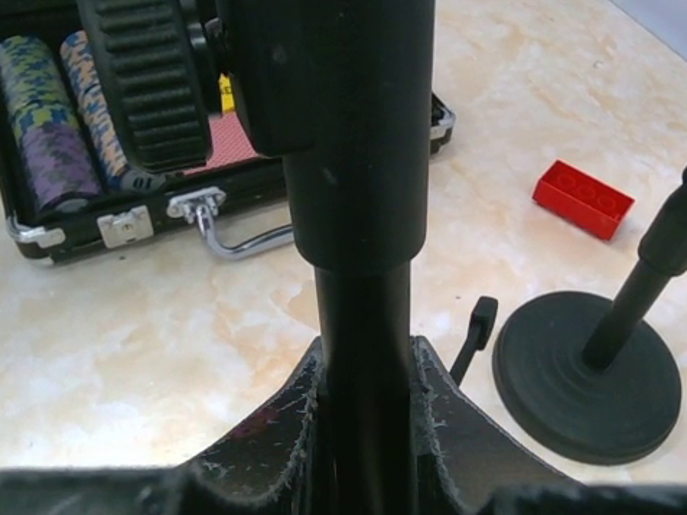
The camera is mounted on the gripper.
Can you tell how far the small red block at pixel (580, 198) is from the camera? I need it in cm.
Close to 44.5 cm.
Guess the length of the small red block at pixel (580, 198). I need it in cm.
Somewhere around 6.6 cm.
